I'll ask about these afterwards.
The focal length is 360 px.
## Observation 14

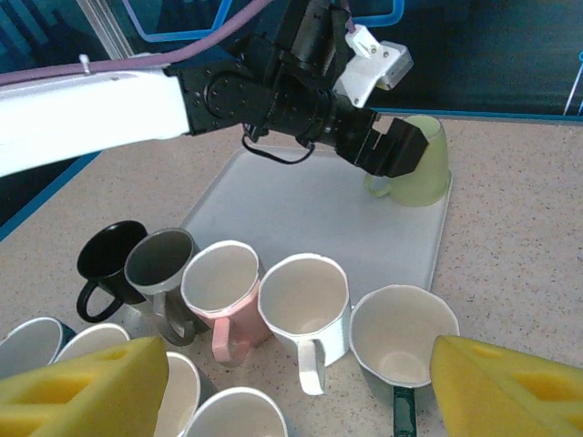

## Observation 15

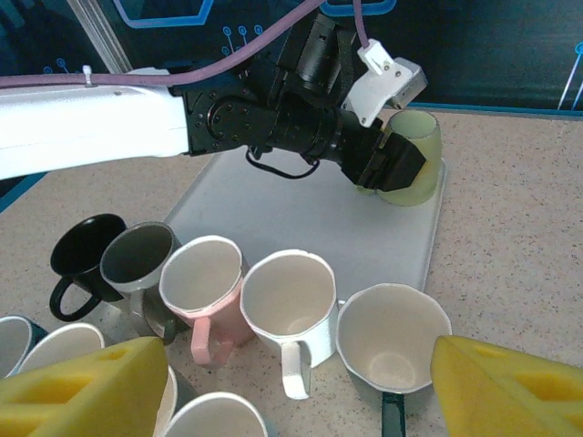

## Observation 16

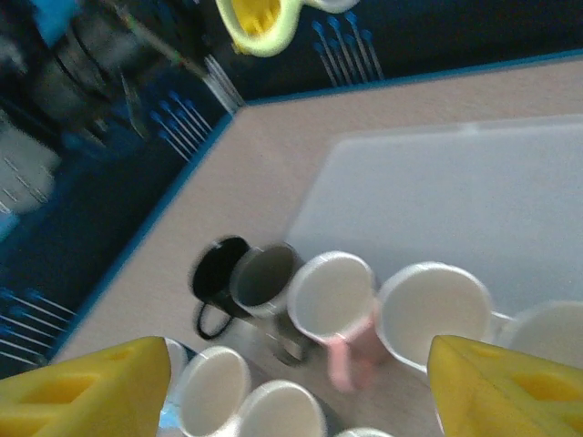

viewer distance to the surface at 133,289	67 cm.
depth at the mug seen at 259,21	21 cm.
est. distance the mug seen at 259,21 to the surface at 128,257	67 cm.
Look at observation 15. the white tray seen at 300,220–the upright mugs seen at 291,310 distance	15 cm.
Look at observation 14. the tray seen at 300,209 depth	54 cm.
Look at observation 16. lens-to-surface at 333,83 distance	77 cm.
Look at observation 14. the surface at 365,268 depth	45 cm.
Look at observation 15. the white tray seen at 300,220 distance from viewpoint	50 cm.
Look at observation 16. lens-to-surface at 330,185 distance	57 cm.
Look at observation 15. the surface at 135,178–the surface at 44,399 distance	64 cm.
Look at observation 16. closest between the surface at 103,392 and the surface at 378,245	The surface at 103,392.
